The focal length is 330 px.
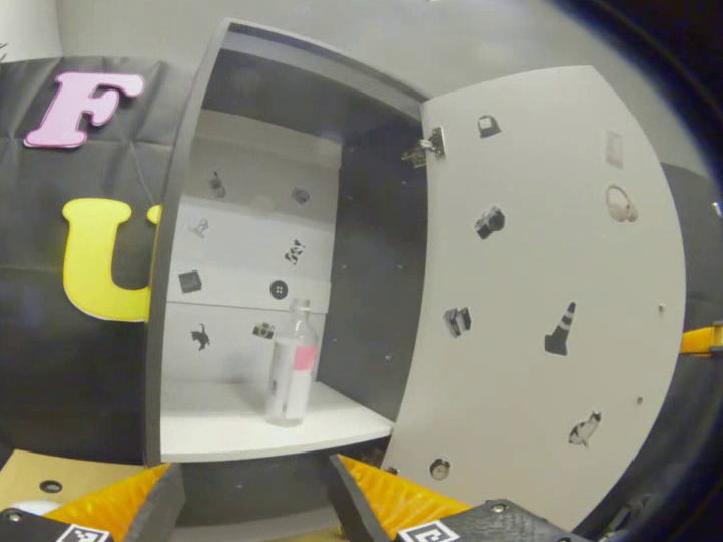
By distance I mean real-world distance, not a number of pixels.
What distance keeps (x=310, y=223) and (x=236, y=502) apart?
678 mm

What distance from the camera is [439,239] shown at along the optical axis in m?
0.496

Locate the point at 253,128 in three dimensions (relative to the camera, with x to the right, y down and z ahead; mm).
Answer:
(-217, -382, 648)

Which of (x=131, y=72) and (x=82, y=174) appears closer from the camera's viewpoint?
(x=82, y=174)

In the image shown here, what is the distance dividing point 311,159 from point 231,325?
478 mm

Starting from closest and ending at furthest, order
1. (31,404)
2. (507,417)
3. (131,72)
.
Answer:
1. (507,417)
2. (31,404)
3. (131,72)

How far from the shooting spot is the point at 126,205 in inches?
23.90

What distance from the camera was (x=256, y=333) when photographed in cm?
62.8

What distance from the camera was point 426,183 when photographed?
53.3cm

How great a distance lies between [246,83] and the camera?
0.455m

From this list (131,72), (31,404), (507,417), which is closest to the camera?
(507,417)

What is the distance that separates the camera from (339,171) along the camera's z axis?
30.56 inches

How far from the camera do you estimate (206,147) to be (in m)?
0.580

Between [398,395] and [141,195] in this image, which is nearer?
[398,395]

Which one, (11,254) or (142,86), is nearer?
(11,254)

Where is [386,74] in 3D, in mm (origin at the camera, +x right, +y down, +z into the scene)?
(81, -392, 476)

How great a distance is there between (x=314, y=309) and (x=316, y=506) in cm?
47.9

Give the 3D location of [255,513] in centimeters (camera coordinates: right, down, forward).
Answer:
(-14.1, 47.8, 38.6)

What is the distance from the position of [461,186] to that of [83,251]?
2.563 ft

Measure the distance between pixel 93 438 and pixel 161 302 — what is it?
67.9 cm

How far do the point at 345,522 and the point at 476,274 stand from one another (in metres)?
0.392

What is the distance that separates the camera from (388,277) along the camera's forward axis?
1.924 feet

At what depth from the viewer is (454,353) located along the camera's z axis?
43.6 cm
